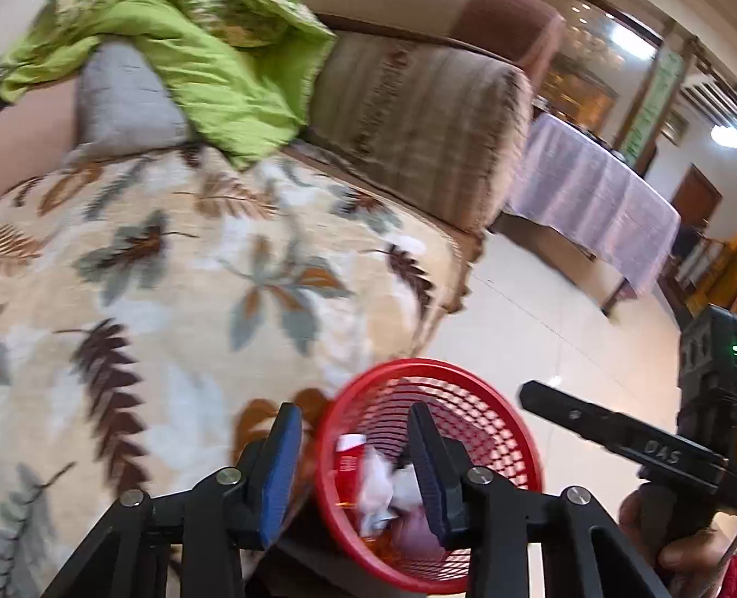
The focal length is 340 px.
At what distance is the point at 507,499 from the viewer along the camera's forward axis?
64mm

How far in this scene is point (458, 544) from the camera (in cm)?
6.0

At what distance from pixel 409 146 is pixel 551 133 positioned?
1298 mm

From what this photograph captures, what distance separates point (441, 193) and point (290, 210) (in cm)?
26.7

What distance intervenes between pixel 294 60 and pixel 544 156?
4.488ft

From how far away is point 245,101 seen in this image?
575 millimetres

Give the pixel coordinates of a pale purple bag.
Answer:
(414, 540)

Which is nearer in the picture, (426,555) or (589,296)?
(426,555)

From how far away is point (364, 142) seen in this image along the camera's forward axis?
0.61m

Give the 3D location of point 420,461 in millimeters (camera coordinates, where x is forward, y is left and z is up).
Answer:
(90, -16, -48)

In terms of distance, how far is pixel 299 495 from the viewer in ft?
0.76

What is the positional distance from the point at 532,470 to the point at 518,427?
0.05 m

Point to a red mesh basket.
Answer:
[494,426]

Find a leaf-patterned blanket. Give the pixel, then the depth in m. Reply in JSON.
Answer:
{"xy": [139, 301], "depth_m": 0.263}

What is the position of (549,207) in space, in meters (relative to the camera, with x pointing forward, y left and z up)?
(1.563, -0.965, 0.504)

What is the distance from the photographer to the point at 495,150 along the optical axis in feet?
1.61

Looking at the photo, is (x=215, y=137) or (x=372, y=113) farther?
(x=372, y=113)

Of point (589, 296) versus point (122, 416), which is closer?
point (122, 416)

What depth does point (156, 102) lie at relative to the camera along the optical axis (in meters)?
0.46

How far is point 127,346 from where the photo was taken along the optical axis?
0.739 feet

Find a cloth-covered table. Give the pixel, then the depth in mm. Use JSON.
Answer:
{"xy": [591, 192], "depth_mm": 1394}
